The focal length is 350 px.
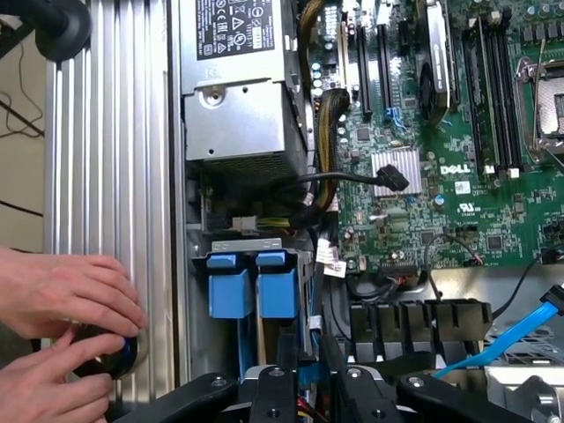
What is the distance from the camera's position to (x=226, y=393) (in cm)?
10.1

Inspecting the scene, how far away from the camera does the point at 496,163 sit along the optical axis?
305 millimetres

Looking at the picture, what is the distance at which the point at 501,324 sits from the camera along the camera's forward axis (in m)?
0.322

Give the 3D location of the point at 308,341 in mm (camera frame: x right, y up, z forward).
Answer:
(18, -85, 232)

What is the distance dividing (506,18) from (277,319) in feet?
1.128

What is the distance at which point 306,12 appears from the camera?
296 millimetres

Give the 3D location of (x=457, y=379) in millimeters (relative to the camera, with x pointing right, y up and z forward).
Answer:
(125, -116, 242)

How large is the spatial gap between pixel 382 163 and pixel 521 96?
0.477 ft

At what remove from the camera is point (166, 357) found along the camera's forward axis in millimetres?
386

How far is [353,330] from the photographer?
262 mm

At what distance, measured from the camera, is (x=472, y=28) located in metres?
0.321

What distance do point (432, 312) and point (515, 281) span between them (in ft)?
0.424

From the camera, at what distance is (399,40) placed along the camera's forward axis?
350mm

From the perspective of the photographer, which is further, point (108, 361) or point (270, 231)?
point (108, 361)

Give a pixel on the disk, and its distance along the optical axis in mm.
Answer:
[278, 292], 211 mm

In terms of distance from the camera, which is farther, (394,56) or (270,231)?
(394,56)

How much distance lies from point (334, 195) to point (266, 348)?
130 millimetres

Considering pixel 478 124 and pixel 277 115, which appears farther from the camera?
pixel 478 124
